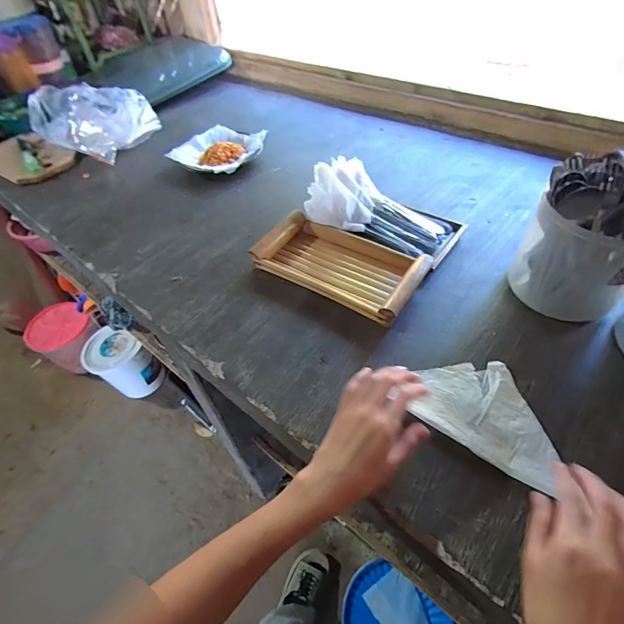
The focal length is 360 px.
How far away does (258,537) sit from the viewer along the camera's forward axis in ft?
0.994

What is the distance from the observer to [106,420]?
1.491 m

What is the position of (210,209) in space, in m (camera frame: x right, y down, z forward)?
(-0.197, -0.199, 0.690)

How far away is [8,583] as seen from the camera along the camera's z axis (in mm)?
1231

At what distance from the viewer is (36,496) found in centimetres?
133.1

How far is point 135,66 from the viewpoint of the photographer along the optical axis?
1.340 metres

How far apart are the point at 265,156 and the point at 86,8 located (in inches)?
53.71

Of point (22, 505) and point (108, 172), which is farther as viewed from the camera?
point (22, 505)

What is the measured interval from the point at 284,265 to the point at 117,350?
44.37 inches

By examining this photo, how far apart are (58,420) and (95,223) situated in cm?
126.5

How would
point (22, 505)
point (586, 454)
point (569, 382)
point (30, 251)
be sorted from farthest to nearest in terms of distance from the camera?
point (30, 251), point (22, 505), point (569, 382), point (586, 454)

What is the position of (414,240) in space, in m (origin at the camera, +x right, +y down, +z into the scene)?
(0.164, -0.115, 0.570)

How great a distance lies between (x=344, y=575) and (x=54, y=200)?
50.30 inches

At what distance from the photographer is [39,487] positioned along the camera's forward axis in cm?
134.9

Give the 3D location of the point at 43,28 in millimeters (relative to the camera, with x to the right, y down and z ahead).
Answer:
(-813, -860, 1081)

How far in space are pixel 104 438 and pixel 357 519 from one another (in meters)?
1.152

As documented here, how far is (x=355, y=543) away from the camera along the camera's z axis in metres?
1.142

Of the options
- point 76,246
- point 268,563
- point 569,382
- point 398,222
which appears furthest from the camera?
point 76,246

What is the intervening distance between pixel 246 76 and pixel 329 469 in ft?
4.154

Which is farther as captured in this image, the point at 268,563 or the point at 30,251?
the point at 30,251

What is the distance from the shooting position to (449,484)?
356 mm

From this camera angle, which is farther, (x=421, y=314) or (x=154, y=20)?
(x=154, y=20)

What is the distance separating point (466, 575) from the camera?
31.1 centimetres
